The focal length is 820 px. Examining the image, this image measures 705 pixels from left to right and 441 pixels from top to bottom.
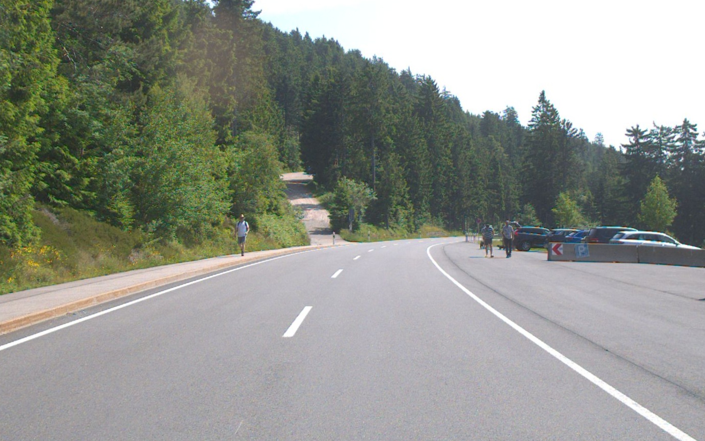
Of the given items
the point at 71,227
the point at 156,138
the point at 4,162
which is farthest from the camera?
the point at 156,138

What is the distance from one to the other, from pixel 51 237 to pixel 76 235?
2.17 metres

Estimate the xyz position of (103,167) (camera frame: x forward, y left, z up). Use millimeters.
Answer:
(30481, 9246, 1888)

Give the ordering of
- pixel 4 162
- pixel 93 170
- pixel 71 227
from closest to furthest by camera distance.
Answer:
pixel 4 162
pixel 71 227
pixel 93 170

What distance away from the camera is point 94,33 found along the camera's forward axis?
33366 millimetres

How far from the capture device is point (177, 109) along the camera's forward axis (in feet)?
130

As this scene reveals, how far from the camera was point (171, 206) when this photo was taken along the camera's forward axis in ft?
109

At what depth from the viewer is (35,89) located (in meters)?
24.0

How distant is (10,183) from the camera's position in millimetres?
21597

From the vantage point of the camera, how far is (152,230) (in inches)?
1226

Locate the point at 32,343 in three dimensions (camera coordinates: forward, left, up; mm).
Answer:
(10403, 4055, -1490)

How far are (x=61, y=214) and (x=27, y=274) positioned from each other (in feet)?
27.4

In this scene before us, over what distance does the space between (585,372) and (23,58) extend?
62.4 ft

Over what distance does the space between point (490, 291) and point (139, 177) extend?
1890cm

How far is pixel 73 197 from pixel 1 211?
7.24 metres

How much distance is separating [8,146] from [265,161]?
3098 centimetres

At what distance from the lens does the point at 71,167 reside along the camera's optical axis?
29804 mm

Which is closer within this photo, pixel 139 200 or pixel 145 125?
pixel 139 200

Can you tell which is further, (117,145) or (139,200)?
(139,200)

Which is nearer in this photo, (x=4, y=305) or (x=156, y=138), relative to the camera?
(x=4, y=305)

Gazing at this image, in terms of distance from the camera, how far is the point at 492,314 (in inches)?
560

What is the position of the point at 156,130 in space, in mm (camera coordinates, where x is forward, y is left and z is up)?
(33134, 7901, 3476)

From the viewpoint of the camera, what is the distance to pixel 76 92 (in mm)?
34453
